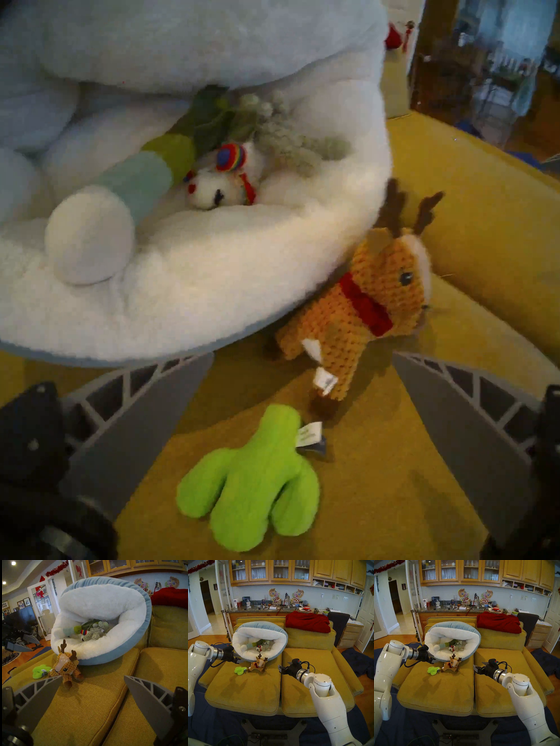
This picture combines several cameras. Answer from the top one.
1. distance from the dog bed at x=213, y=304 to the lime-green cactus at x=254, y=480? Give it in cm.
12.1 centimetres.
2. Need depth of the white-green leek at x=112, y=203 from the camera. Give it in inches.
6.6 inches.
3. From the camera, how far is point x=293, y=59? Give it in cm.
25.9 centimetres.
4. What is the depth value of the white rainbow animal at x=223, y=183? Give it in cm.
26.6 centimetres.
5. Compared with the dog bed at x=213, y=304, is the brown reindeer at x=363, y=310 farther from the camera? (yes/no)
Yes.
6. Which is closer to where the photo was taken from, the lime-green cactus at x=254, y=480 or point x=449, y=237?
The lime-green cactus at x=254, y=480.
